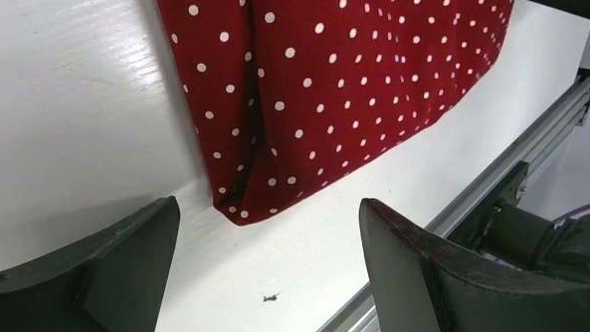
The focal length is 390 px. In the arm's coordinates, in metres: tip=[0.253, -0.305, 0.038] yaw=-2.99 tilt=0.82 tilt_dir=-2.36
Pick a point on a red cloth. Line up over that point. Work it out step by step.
Red cloth: pixel (327, 38)
Spot straight below the gripper: (233, 184)
Offset right in the picture ≈ 0.025 m
Offset up in the picture ≈ 0.061 m
Picture right, in the arm's axes = (cos(yaw), sin(yaw)) = (cos(-2.99), sin(-2.99)) = (-0.989, -0.151)
Picture up, in the arm's axes = (-sin(yaw), cos(yaw)) = (0.151, -0.989)
Move = offset right × picture right + offset up × picture up = 0.025 × (-0.989, -0.151) + 0.061 × (0.151, -0.989) = (-0.016, -0.064) m
Goal = tip + move = (0.253, -0.305) + (-0.016, -0.064) = (0.237, -0.369) m
Distance to move = √((-0.016)² + (-0.064)²) = 0.066 m
Already lined up (within 0.02 m)? 0.066 ≥ 0.02, so no
